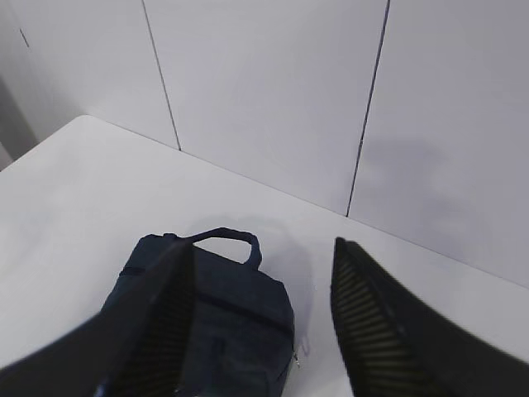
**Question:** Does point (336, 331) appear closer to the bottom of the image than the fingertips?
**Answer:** yes

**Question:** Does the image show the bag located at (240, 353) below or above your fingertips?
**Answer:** below

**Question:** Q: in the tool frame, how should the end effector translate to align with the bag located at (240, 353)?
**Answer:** 0.022 meters left, 0.297 meters down

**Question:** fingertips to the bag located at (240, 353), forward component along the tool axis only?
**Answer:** 0.245 meters

